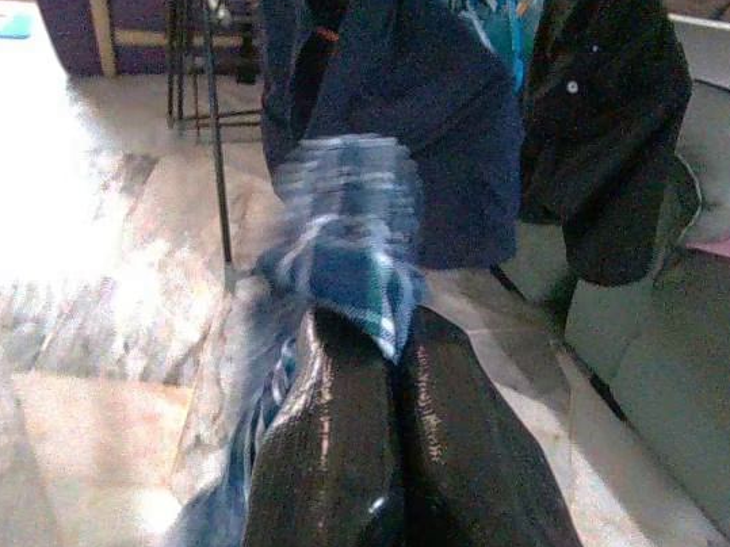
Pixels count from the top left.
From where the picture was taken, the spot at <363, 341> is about 0.072 m away.
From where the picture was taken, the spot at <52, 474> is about 0.823 m away.
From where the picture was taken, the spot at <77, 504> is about 0.796 m away.
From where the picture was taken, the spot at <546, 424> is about 1.039 m away.
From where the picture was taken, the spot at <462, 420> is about 0.063 m away.
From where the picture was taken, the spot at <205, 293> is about 1.182 m away.
